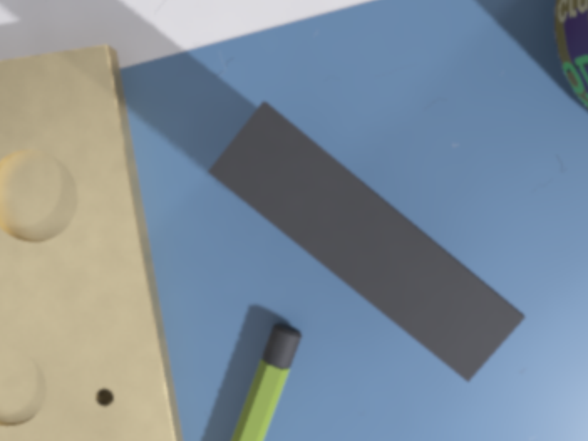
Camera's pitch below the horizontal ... 85°
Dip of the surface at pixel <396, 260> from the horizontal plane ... 0°
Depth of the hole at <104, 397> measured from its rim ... 11 mm
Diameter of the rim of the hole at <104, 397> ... 6 mm
